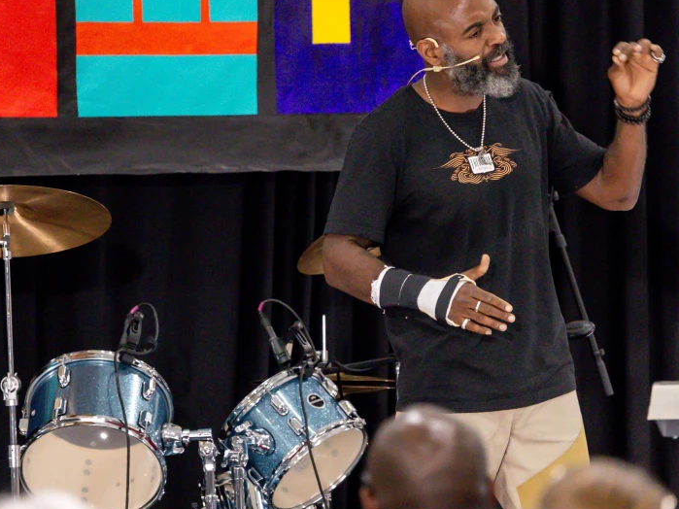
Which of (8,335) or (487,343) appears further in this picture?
(8,335)

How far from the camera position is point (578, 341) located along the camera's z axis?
1054 centimetres

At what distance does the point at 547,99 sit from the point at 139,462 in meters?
1.62

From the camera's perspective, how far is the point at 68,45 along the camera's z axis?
953 cm

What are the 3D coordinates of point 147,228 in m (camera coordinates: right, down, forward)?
(-0.62, -0.08, 10.29)

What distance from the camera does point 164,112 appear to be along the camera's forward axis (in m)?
9.63

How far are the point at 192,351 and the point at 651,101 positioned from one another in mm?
1745

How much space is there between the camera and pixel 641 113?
8.05 meters

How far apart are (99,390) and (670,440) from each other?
255 cm

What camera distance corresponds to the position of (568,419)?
7806mm

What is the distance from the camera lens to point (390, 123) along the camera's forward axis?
7.90 meters

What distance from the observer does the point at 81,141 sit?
959cm

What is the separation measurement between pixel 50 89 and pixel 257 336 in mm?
1255

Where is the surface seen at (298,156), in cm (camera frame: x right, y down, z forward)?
(-13, -30, 974)

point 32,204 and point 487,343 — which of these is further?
point 32,204

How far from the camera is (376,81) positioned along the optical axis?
979 centimetres

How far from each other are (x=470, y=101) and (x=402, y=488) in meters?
3.67

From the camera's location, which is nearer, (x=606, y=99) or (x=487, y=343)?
(x=487, y=343)

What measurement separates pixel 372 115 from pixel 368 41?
6.08ft

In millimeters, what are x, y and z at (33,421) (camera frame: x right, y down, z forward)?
(-869, 473, 9002)

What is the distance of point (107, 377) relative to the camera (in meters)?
8.93
